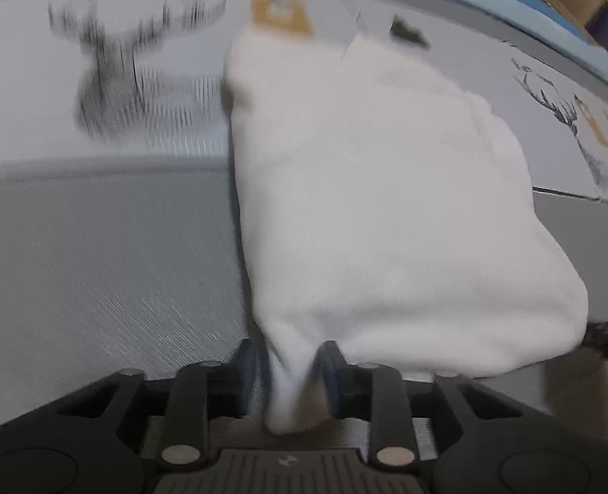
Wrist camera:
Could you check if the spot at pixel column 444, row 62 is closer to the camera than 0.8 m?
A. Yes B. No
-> A.
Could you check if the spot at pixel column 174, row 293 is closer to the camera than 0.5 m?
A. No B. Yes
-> B.
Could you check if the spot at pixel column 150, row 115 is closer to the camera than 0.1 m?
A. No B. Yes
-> A.
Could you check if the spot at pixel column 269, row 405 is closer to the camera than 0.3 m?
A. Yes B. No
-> A.
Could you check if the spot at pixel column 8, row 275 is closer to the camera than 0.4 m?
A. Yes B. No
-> A.
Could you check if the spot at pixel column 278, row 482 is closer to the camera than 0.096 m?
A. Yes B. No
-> A.
